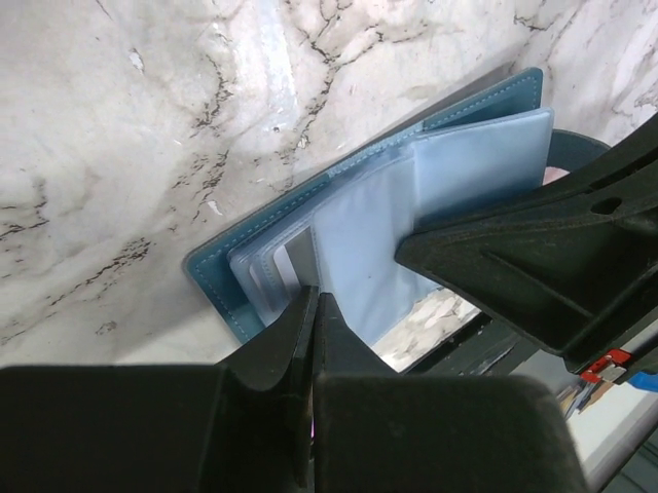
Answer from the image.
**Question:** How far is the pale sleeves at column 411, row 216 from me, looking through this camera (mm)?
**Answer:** Approx. 173 millimeters

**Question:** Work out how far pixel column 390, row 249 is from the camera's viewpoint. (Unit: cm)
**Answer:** Approx. 17.5 centimeters

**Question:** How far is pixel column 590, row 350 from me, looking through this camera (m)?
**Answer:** Approx. 0.155 meters

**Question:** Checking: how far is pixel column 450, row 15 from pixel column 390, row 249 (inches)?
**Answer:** Approx. 3.6 inches

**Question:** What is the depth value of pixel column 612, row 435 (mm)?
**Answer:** Approx. 2195 millimeters

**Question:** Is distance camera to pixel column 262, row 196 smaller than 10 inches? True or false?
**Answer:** True

